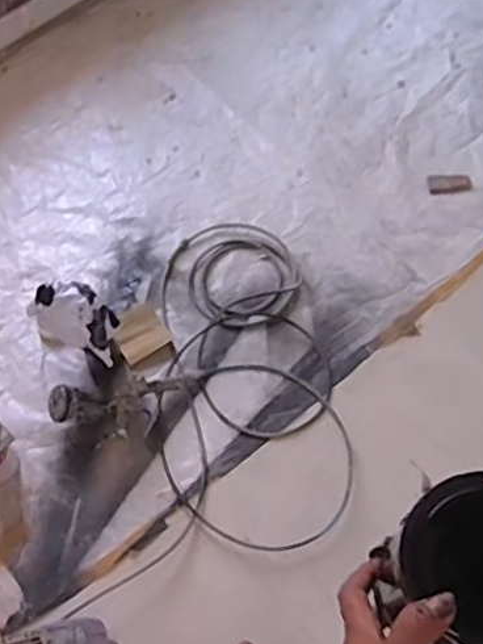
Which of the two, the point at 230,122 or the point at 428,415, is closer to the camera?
the point at 428,415

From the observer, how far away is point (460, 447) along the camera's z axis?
1562 mm

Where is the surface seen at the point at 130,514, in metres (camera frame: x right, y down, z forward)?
(-0.229, 0.398, 1.460)

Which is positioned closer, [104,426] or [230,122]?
[104,426]

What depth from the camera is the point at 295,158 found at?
73.97 inches

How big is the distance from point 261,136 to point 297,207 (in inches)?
8.99

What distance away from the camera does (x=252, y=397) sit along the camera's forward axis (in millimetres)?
1563

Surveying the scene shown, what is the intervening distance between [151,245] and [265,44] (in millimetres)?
662

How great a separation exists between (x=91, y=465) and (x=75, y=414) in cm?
12.2

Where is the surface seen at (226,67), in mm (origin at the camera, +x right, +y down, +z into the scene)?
(-43, -623, 1999)

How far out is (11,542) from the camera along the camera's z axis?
4.645ft

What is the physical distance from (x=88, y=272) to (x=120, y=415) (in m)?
0.389

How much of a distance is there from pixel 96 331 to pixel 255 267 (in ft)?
1.431

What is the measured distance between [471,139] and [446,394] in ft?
2.163

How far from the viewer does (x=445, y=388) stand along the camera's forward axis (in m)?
1.625

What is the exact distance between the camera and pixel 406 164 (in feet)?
6.119

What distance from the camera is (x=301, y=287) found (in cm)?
168.8

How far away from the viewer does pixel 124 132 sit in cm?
189.2

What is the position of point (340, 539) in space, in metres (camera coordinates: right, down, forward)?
(0.192, 0.427, 1.392)

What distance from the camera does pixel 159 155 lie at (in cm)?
186.9
